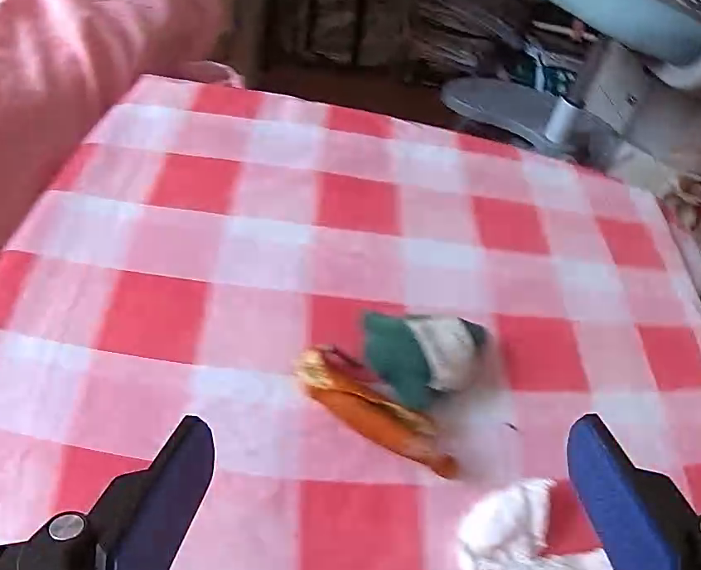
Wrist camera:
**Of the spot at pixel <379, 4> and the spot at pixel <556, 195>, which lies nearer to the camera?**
The spot at pixel <556, 195> is closer.

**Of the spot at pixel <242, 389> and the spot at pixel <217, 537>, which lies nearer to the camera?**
The spot at pixel <217, 537> is closer.

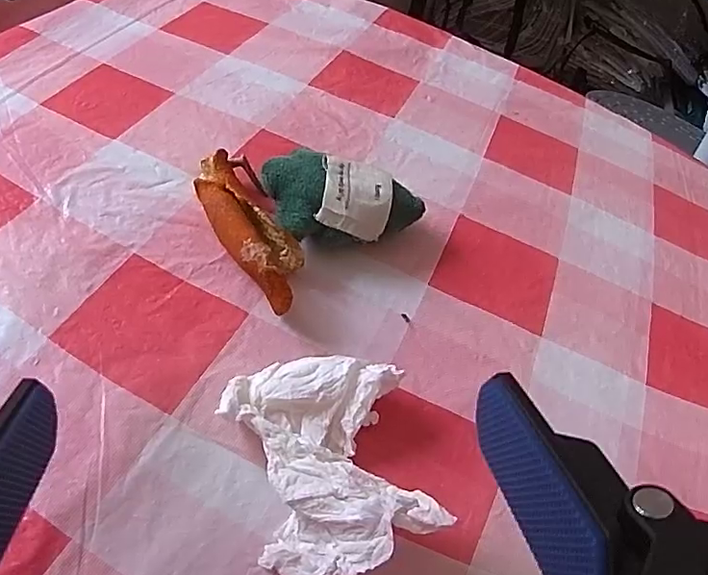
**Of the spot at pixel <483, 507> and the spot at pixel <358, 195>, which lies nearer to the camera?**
The spot at pixel <483, 507> is closer.

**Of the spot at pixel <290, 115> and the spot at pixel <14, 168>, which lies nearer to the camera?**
The spot at pixel <14, 168> is closer.

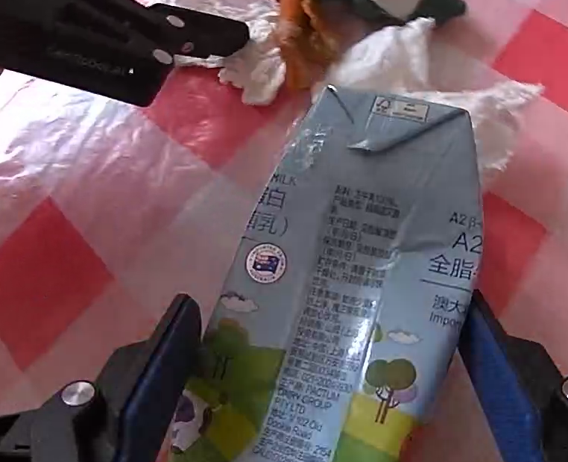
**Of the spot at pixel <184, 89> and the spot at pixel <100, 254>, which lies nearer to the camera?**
The spot at pixel <100, 254> is closer.

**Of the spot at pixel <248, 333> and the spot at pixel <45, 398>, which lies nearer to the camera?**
The spot at pixel <248, 333> is closer.

